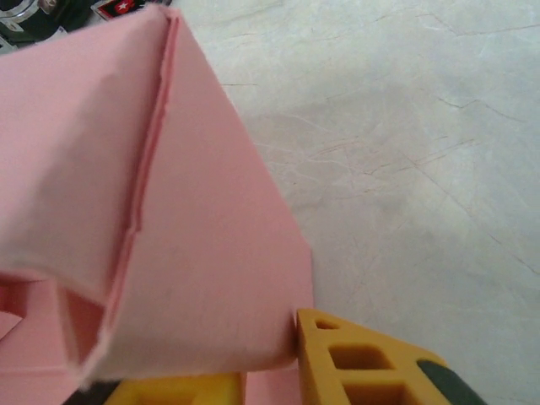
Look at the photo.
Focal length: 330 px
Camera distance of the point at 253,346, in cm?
6.5 cm, roughly.
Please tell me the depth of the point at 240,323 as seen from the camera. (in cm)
Roughly 6.0 cm from the viewpoint.
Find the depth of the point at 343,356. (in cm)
The depth is 7.2 cm.
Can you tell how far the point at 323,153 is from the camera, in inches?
It's about 5.7 in away.
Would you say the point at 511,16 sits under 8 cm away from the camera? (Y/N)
N
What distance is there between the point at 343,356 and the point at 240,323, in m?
Roughly 0.027 m.
